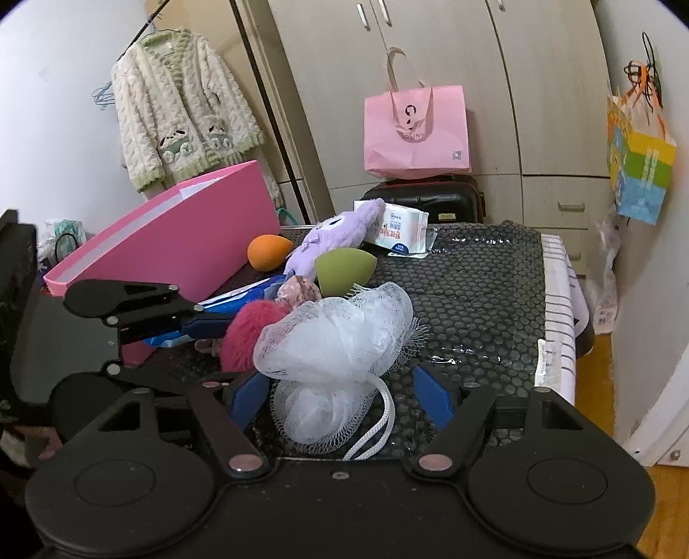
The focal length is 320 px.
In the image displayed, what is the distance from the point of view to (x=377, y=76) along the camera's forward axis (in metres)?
0.831

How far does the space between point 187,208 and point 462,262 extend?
0.279m

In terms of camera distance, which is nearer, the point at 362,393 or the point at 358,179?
the point at 362,393

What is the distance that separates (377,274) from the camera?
0.287 meters

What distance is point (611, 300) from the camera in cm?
76.4

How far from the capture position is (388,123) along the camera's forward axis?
0.833 meters

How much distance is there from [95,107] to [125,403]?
5.931 feet

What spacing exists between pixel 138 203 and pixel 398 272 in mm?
1678

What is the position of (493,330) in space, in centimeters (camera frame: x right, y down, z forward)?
(10.1, 2.1, 19.4)

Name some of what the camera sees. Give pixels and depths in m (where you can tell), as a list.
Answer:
- pink open box (172,240): 0.293 m
- white mesh bath pouf (336,339)
- pink bag (415,128): 0.795 m
- wipes pack (398,227): 0.294 m
- black bubble-mat table (473,293): 0.233 m

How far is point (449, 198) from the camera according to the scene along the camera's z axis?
790 millimetres

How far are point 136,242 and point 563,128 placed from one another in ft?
3.503

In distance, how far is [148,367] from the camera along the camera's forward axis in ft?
0.859

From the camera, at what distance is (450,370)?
0.586ft

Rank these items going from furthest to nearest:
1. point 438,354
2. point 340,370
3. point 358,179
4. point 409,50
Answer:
point 358,179, point 409,50, point 438,354, point 340,370

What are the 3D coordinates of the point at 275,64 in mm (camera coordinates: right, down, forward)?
(-268, -978, 1053)

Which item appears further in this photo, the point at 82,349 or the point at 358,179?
the point at 358,179

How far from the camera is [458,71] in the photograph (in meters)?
0.725
